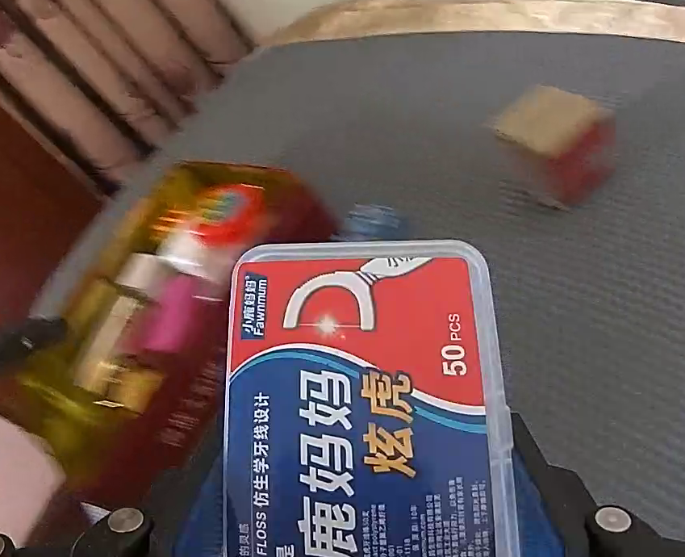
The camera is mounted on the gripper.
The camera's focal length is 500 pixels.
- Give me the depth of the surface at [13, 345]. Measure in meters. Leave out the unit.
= 0.248
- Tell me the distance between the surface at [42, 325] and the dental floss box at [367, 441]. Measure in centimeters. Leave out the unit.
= 28.6
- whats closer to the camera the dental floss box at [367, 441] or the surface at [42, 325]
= dental floss box at [367, 441]
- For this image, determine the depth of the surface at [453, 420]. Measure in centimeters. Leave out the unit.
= 9.5
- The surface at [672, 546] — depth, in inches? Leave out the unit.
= 2.5
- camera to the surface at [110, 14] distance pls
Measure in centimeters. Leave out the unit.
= 75.1
